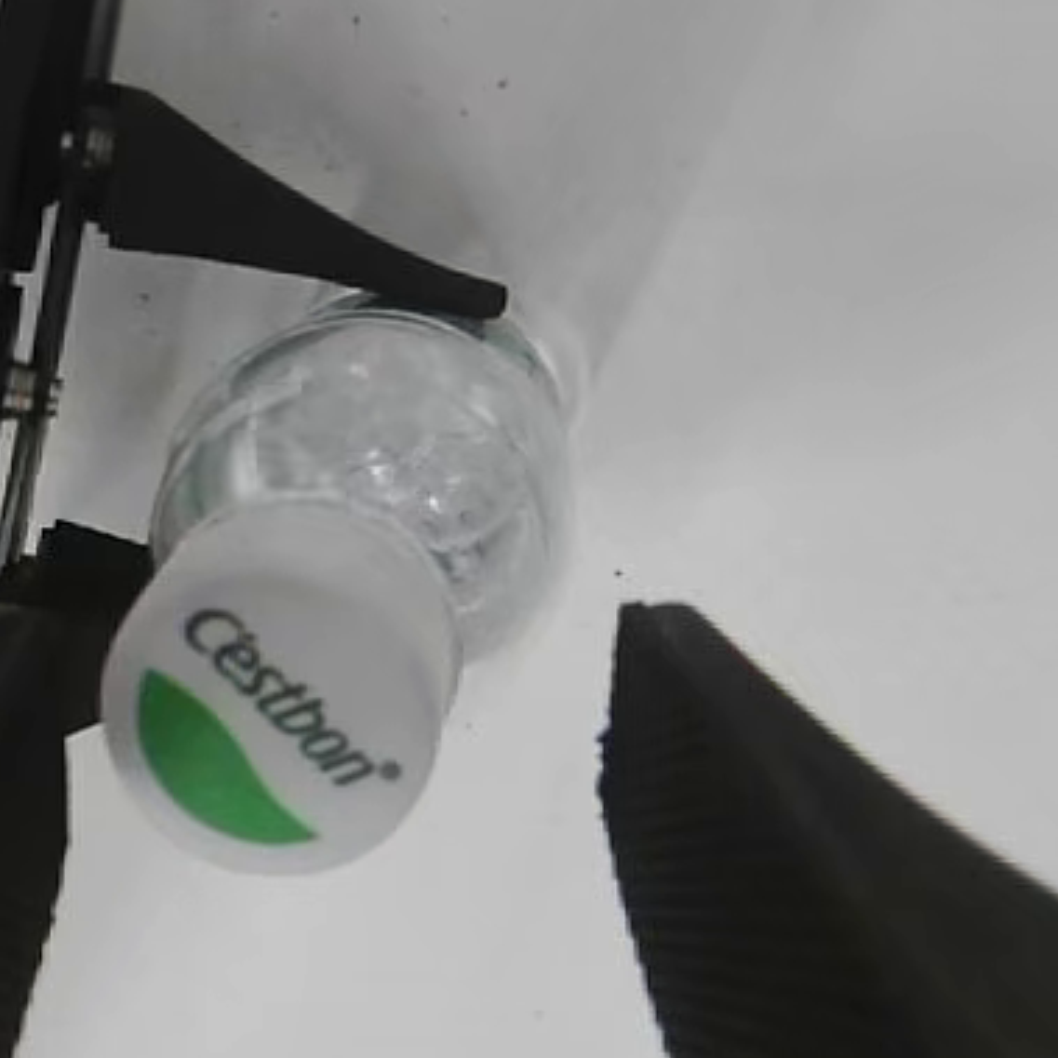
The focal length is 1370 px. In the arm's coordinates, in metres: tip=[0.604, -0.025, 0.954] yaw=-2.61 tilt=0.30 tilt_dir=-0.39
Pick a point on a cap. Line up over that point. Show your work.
Cap: at (277, 685)
Where the gripper would land: (339, 711)
Offset right in the image ≈ -0.006 m
Offset up in the image ≈ 0.002 m
Image right, in the arm's axes = (cos(yaw), sin(yaw)) = (cos(-2.61), sin(-2.61)) = (-0.862, -0.507)
Image up, in the arm's axes = (-sin(yaw), cos(yaw)) = (0.507, -0.862)
Move = offset right × image right + offset up × image up = -0.006 × (-0.862, -0.507) + 0.002 × (0.507, -0.862) = (0.006, 0.001) m
Goal = tip + move = (0.604, -0.025) + (0.006, 0.001) = (0.610, -0.024) m
Length of the move = √(0.006² + 0.001²) = 0.006 m
Lined up before moving (within 0.02 m)? 0.006 < 0.02, so yes
